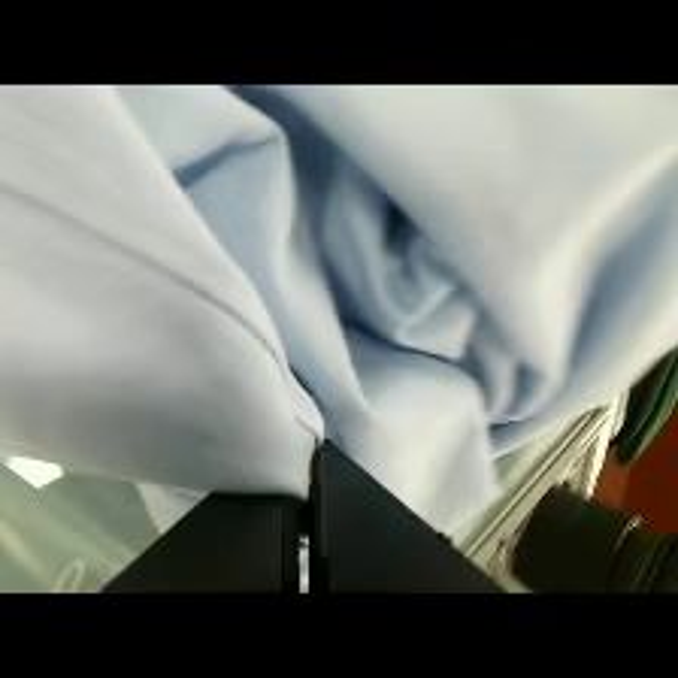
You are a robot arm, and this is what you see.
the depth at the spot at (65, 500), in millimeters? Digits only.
216
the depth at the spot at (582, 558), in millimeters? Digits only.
513
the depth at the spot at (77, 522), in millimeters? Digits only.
221
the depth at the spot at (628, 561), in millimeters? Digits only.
495
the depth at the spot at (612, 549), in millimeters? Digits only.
502
